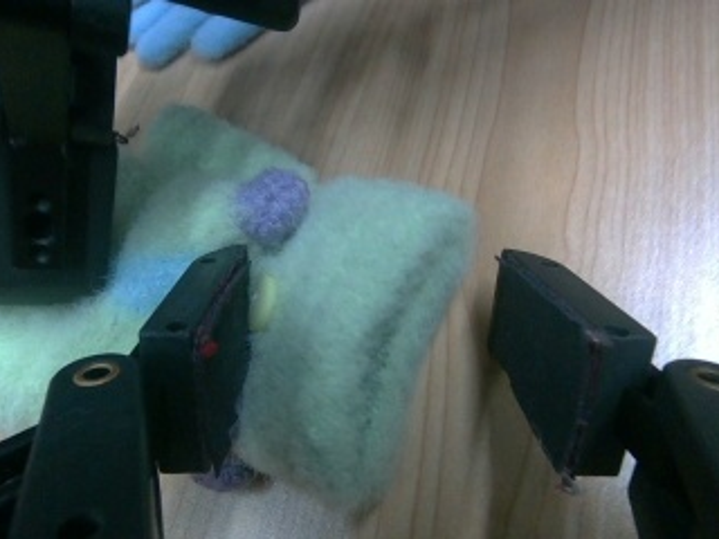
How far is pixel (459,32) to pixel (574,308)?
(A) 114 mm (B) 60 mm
A

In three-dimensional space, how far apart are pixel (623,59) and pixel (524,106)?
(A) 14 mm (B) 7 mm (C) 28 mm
C

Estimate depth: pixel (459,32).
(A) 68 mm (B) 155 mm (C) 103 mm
B

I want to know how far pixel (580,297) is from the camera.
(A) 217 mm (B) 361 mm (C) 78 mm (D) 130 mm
C

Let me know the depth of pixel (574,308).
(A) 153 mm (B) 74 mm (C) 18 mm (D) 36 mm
B

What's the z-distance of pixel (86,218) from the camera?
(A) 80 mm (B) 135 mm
A

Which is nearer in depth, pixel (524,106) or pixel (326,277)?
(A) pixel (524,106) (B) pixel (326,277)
B

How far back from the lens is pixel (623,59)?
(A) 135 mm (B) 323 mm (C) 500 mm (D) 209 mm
A

